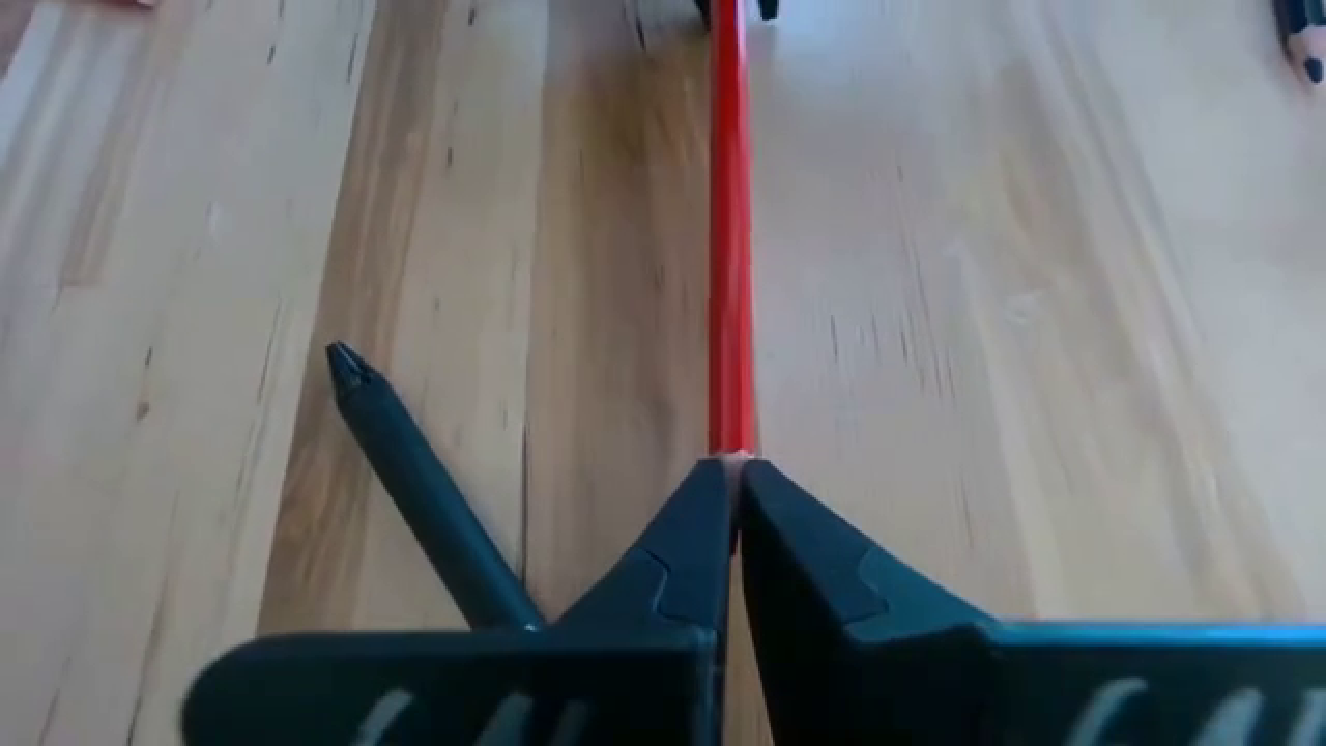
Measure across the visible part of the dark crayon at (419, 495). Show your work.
True span ≈ 1.1 cm
Edge pixels: (398, 510), (449, 475)
Span in the image = √((449 − 398)² + (510 − 475)²) = 62 px
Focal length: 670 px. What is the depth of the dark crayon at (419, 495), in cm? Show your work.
Distance from the camera = focal length × true span ÷ span in the image = 670 × 1.1 ÷ 62 = 11.9 cm
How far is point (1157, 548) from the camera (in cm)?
11.4
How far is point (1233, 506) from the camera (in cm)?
11.6
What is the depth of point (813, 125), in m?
0.149
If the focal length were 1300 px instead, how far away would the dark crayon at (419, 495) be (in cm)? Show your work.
Distance from the camera = focal length × true span ÷ span in the image = 1300 × 1.1 ÷ 62 = 23.1 cm
